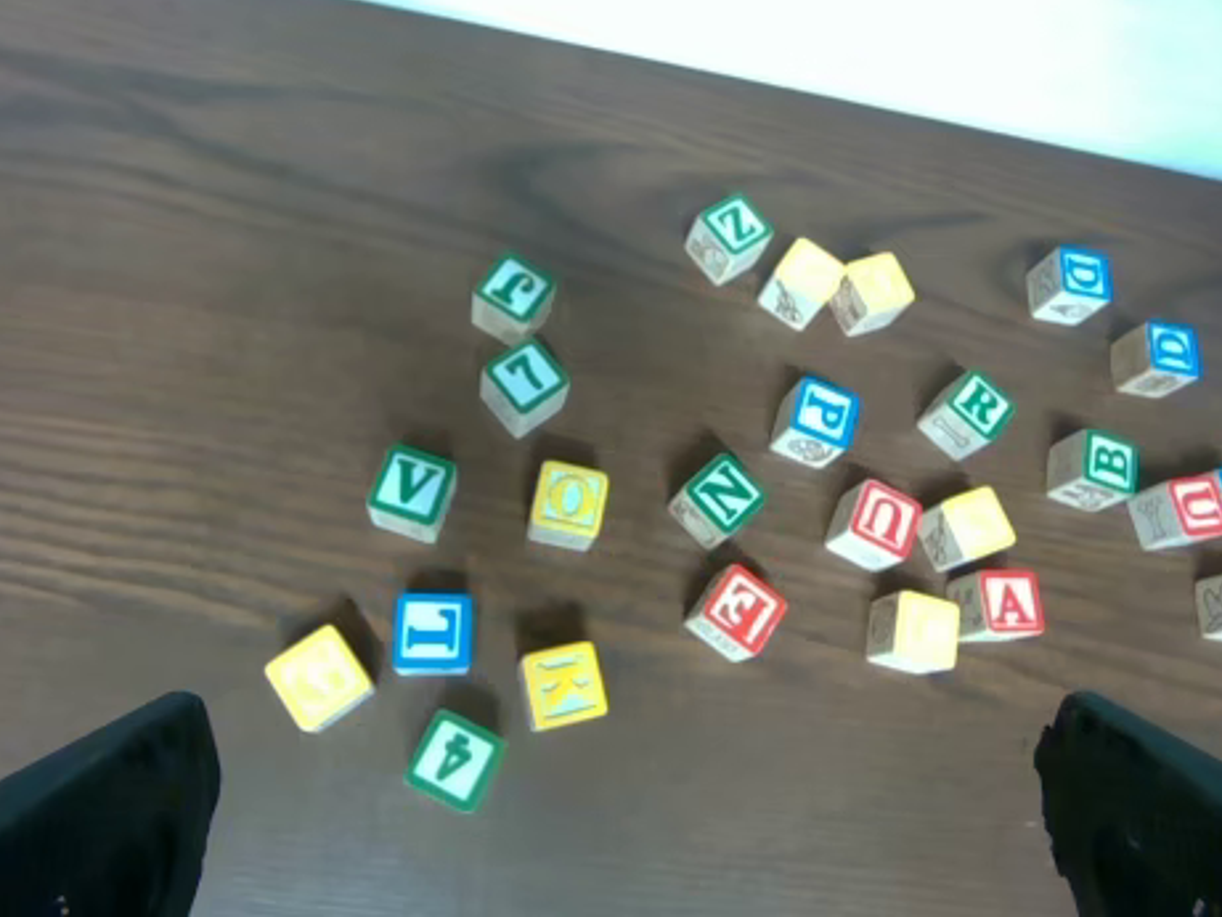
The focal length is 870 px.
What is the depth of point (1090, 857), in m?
0.087
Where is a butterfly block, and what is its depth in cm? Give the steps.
Location: (995, 594)
Endpoints: (958, 605), (1040, 605)
Span in pixels = 1040 - 958 = 82 px
Real span ≈ 3.7 cm
Distance = focal length * real span / span in pixels = 870 * 3.7 / 82 = 39.3 cm
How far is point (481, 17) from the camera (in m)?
0.495
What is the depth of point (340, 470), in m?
0.393
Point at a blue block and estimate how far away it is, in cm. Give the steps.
Location: (436, 613)
Endpoints: (393, 634), (473, 634)
Span in pixels = 473 - 393 = 80 px
Real span ≈ 3.1 cm
Distance = focal length * real span / span in pixels = 870 * 3.1 / 80 = 33.7 cm
